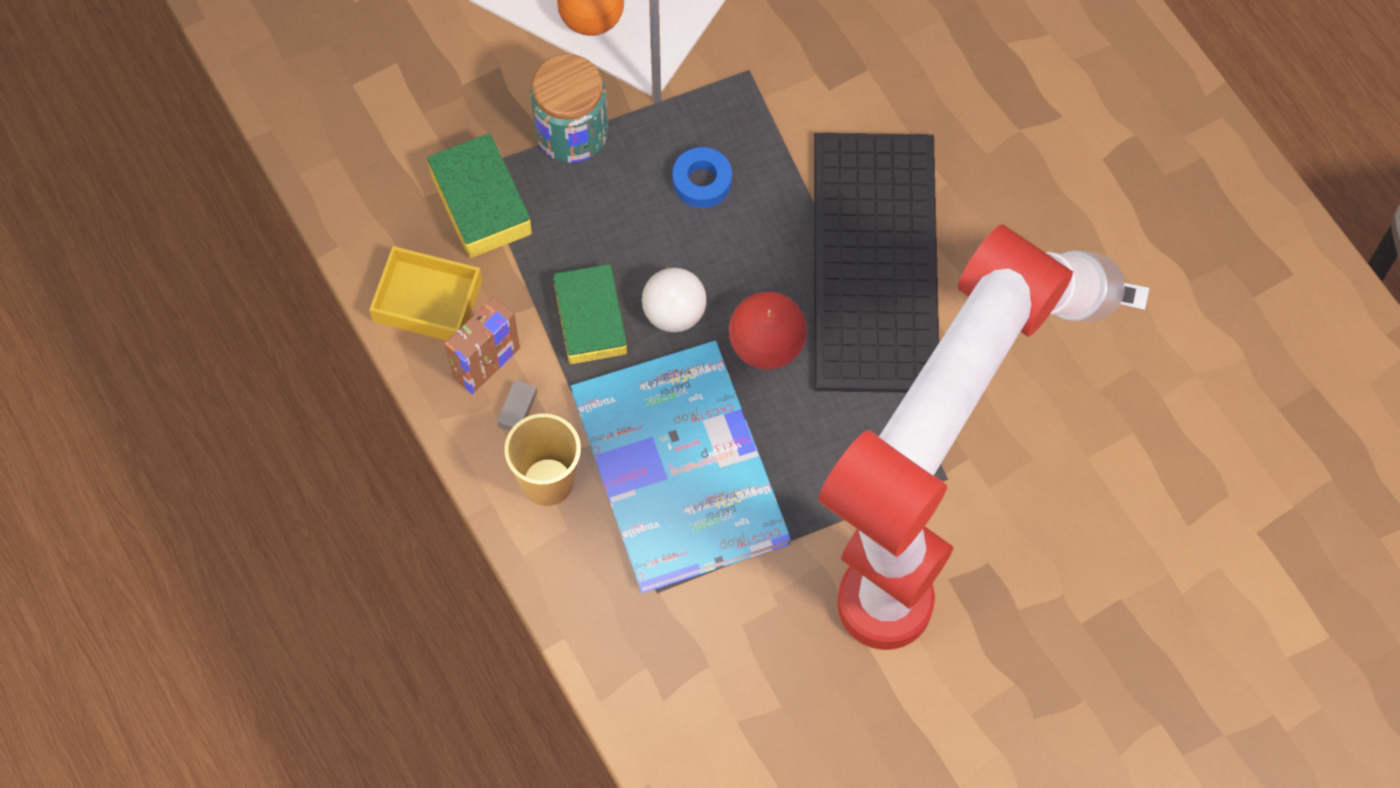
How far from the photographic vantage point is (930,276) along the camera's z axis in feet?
8.09

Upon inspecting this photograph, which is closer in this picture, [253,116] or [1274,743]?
[1274,743]

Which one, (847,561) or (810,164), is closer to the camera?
(847,561)

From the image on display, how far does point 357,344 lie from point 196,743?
0.60m

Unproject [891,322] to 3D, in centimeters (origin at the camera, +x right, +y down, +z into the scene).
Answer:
(20.0, -7.5, 244.1)

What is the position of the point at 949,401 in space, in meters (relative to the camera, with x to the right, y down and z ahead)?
(0.210, 0.006, 1.972)

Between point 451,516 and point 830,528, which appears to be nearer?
point 830,528

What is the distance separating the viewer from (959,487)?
2.39 meters

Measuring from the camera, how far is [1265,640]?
2.33m

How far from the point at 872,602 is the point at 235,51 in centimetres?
95.3

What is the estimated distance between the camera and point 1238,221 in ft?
8.24

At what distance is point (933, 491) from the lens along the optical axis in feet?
6.17

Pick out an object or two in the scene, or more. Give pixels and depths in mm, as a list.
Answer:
- box (483,345): 2360 mm
- sponge (479,195): 2474 mm

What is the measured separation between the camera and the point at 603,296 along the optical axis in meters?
2.44

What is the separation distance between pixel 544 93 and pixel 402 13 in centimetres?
26.0

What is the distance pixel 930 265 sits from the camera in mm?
2471

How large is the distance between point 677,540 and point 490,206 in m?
0.42

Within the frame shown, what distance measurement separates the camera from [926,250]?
2474mm
